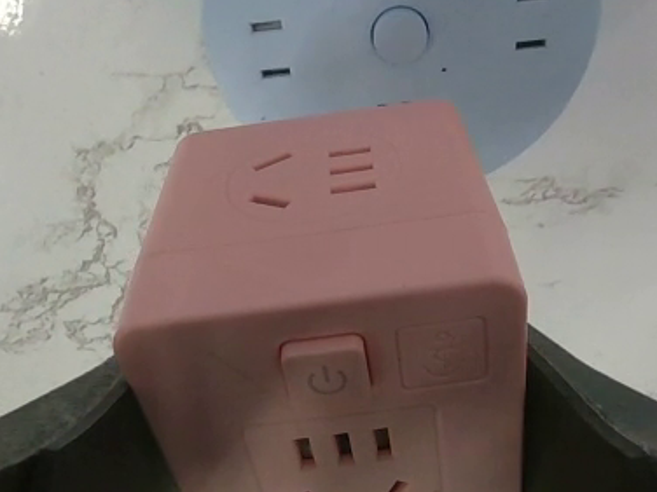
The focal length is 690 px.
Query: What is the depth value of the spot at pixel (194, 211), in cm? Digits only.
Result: 12
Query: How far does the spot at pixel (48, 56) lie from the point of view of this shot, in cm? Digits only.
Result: 21
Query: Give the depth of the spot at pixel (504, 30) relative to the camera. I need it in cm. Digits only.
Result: 17
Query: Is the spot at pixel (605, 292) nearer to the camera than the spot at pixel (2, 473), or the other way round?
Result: spot at pixel (2, 473)
